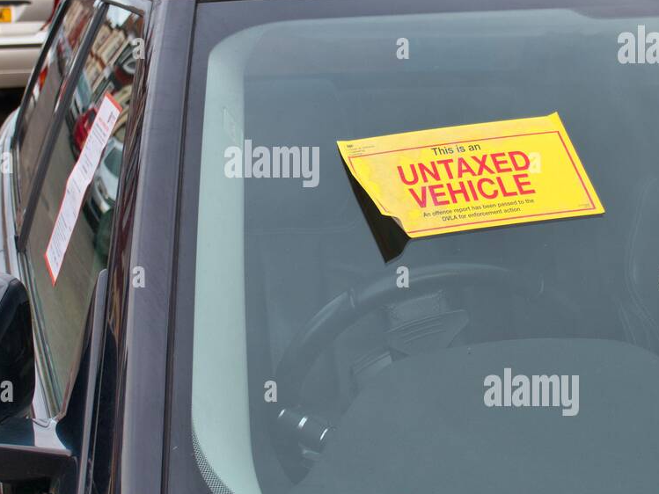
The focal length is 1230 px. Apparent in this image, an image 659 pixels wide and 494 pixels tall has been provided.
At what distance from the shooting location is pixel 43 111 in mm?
3011

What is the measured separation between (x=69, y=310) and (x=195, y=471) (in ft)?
1.67

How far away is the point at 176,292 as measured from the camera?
149 centimetres

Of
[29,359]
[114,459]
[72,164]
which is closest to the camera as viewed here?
[114,459]

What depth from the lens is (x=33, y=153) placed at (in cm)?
288

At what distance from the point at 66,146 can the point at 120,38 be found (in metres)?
0.36

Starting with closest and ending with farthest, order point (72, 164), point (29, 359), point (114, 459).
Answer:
point (114, 459) → point (29, 359) → point (72, 164)

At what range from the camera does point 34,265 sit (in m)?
2.27

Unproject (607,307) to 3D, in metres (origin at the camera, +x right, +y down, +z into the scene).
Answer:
(0.41, 0.09, 1.85)

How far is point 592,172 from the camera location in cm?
182

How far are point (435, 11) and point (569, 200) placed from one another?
34cm

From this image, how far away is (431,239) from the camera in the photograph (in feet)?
5.75

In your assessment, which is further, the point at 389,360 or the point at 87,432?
the point at 389,360

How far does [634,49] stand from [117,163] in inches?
31.3

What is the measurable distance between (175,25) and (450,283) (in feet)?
1.79

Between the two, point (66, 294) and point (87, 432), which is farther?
point (66, 294)

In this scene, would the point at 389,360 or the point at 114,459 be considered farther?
the point at 389,360

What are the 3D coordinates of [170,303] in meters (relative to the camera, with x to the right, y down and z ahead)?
(-0.19, 0.07, 1.48)

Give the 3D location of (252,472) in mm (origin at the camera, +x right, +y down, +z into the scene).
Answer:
(-92, 269, 1472)

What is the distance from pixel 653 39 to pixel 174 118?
0.75 meters

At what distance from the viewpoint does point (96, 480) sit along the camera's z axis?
54.6 inches

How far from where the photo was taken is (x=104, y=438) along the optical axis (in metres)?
1.41

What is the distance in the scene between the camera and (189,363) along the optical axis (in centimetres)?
146
